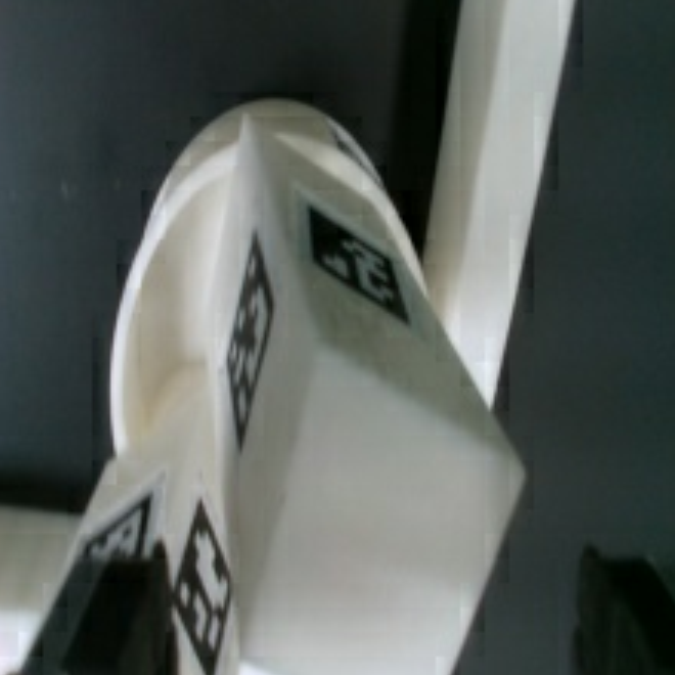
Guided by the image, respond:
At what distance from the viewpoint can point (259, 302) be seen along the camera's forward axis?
0.095 metres

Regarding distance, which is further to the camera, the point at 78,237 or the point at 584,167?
the point at 584,167

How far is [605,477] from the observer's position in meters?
0.227

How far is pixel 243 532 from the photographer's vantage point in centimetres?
8.7

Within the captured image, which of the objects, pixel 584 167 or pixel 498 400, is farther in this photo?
pixel 498 400

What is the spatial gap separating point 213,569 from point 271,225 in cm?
6.6

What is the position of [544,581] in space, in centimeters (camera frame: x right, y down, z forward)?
(10.1, 6.7, 23.7)

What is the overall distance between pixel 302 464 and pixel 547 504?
188 millimetres

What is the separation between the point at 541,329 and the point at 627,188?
4.4 centimetres

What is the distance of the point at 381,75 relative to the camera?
164mm

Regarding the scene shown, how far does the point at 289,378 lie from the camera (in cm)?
7.6

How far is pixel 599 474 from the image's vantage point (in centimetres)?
22.6

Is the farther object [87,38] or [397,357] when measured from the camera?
[87,38]

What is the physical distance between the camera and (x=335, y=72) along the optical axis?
0.528ft

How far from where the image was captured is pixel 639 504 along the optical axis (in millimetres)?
236

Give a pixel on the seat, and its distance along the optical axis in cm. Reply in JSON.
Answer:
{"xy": [185, 286], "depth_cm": 16.3}

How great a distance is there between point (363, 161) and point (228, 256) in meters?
0.062

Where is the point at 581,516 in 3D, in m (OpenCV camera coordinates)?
(0.116, 0.048, 0.231)
